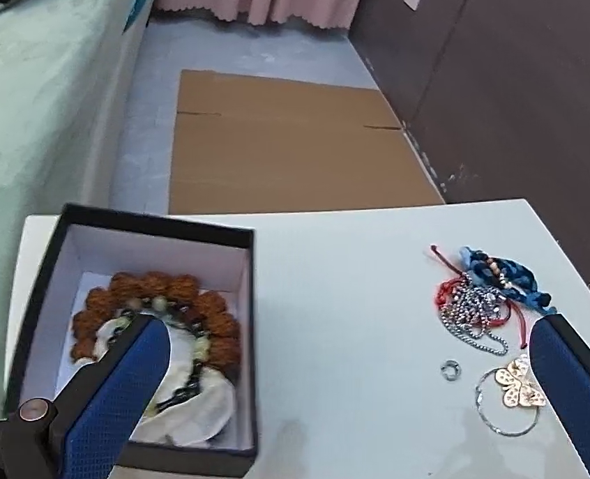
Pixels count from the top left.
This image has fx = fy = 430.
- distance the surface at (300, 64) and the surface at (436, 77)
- roughly 527 mm
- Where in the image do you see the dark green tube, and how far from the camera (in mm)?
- can't see any dark green tube
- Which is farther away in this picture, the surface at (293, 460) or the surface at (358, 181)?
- the surface at (358, 181)
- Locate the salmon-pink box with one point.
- salmon-pink box not visible
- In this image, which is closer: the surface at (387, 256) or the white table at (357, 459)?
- the white table at (357, 459)
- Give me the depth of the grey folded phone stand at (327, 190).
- not found
